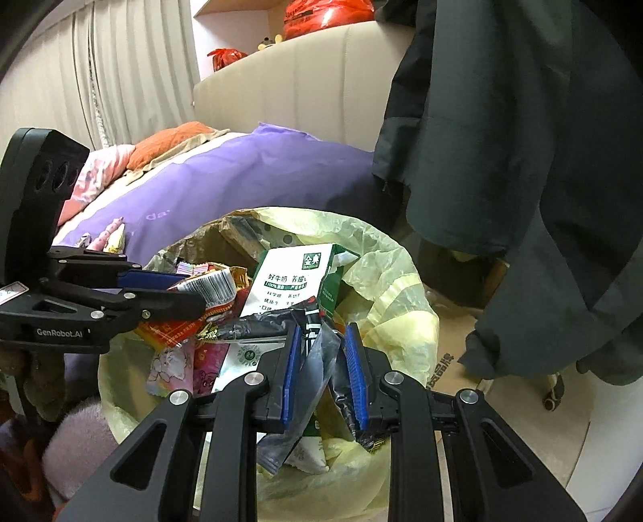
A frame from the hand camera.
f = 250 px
What's nearer the camera in this picture, the bin near <406, 289> or the dark wrapper near <321, 361>?
Answer: dark wrapper
Taking depth into account, what's the distance between the spot at <469, 361> and the bin near <406, 289>? [inches]
Answer: 9.7
What distance is the spot at <417, 117> from the camera at? [inches]
Answer: 12.4
For the spot at <164, 353> and the spot at <392, 381>, how much farther from the camera is the first? [inches]
Answer: 2.4
Give me the depth of the spot at <264, 385>. [inches]
Answer: 2.9
Which one is more in the foreground, the spot at <469, 361> or the spot at <261, 194>?
Answer: spot at <469, 361>
Tell me if the spot at <293, 338> is nearer to the camera than 7.2 in. Reply YES or NO.
Answer: YES
